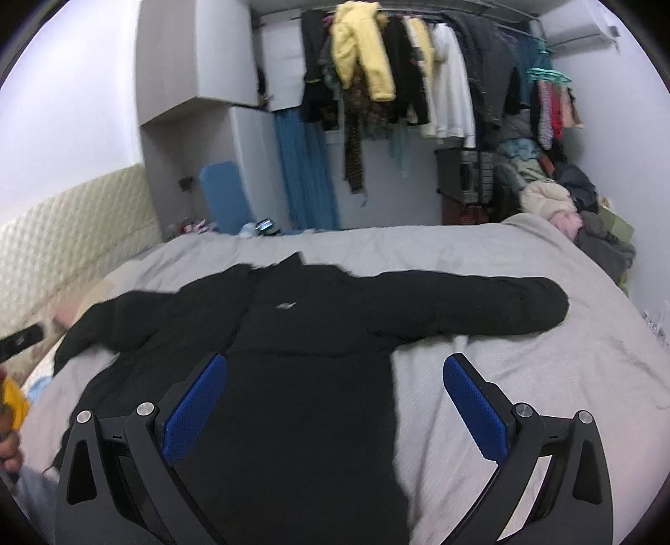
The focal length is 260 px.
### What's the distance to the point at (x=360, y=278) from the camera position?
around 567 millimetres

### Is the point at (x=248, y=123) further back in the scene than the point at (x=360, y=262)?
yes

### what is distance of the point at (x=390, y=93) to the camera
around 961 millimetres

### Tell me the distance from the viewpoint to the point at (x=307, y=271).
around 611 millimetres

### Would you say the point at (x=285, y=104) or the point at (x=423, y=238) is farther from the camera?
the point at (x=285, y=104)

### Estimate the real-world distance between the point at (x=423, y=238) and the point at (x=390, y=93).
around 751 millimetres

